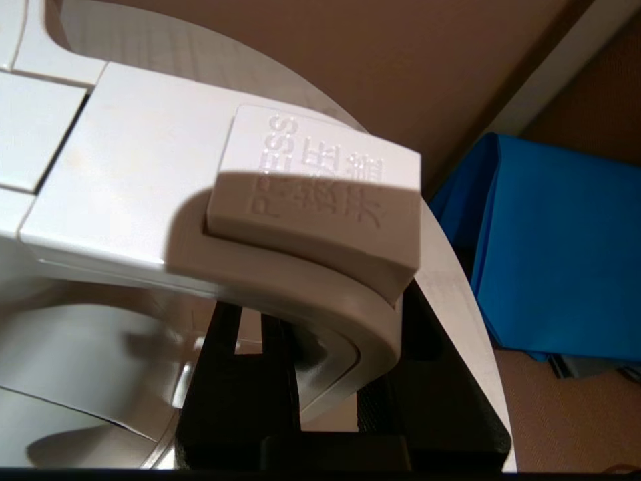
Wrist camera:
Determine whether the surface at 631,52 is located at a distance greater than 200 millimetres from the camera. Write 1 for yes and 0 for no.
1
dist the surface at 509,264 to the surface at 563,49?
It's about 234 millimetres.
depth from camera for the surface at 603,172
513 millimetres from the camera.
Which is further into the scene, the surface at 580,210 or the surface at 288,28?
The surface at 580,210 is more distant.
How far away does the surface at 563,49 sit from the point where this was shot?
Somewhere near 475 millimetres.
Estimate the camera's range to the surface at 576,166.
That's 509 millimetres.
What depth would a depth sensor at the camera report for the surface at 509,264?
Looks like 494 millimetres.
How far do you reckon the surface at 576,166 is from the surface at 580,210?
Just about 50 millimetres.
